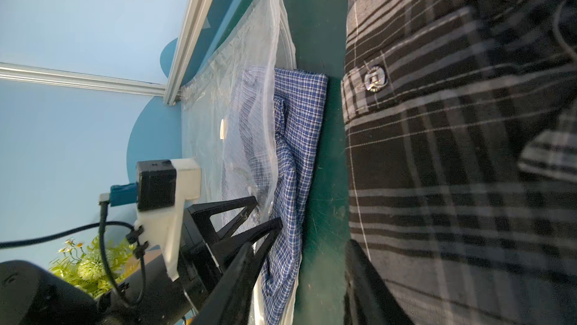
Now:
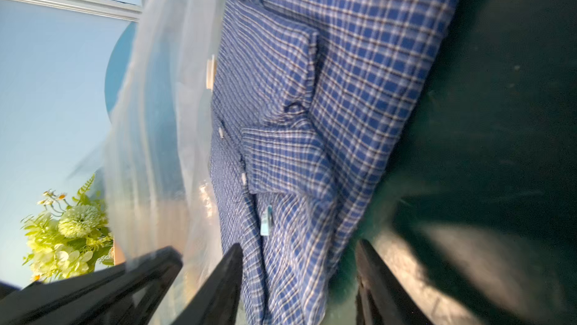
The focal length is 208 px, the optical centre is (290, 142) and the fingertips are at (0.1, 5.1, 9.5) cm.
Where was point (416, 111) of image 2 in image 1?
[320, 135]
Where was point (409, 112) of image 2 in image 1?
[317, 135]
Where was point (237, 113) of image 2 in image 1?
[243, 147]
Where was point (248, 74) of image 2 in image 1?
[251, 123]
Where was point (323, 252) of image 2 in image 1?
[293, 198]
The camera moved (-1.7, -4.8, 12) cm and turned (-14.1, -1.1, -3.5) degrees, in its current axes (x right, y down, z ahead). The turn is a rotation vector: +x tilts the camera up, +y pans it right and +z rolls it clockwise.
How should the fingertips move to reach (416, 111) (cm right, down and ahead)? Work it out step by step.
In image 1: (320, 135)
Lens distortion: small
Without the rotation = (320, 135) rotated by (14.1, 1.1, 3.5) degrees = (327, 84)
Parallax in x = 327 - 416 = -89 px
Pixels from centre = 327 - 290 = 37 px
Depth = (focal length * move right - pixels from centre * move ahead) / parallax = (208 * (-1.7) - 37 * 12) / (-89) = (-353.6 - 444) / (-89) = -797.6 / (-89) = 9.0 cm
Right of the camera = (x - centre x) * depth / focal length = (416 - 290) * 9.0 / 208 = 5.5 cm
Down from the camera = (y - centre y) * depth / focal length = (111 - 142) * 9.0 / 208 = -1.3 cm
Offset = (right, down, depth) - fingertips = (5.5, -1.3, 9.0) - (0.1, 5.1, 9.5) = (5.4, -6.4, -0.5) cm
If I closed now, would that point be between the fingertips? no
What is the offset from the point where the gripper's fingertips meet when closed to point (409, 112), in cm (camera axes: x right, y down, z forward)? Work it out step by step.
In image 1: (317, 135)
Lens distortion: small
Without the rotation = (317, 135) rotated by (14.1, 1.1, 3.5) degrees = (324, 84)
Parallax in x = 324 - 409 = -85 px
Pixels from centre = 324 - 290 = 34 px
Depth = (focal length * move right - pixels from centre * move ahead) / parallax = (208 * (-1.7) - 34 * 12) / (-85) = (-353.6 - 408) / (-85) = -761.6 / (-85) = 9.0 cm
Right of the camera = (x - centre x) * depth / focal length = (409 - 290) * 9.0 / 208 = 5.1 cm
Down from the camera = (y - centre y) * depth / focal length = (112 - 142) * 9.0 / 208 = -1.3 cm
Offset = (right, down, depth) - fingertips = (5.1, -1.3, 9.0) - (0.1, 5.1, 9.5) = (5.0, -6.4, -0.5) cm
If I closed now, would that point be between the fingertips? no
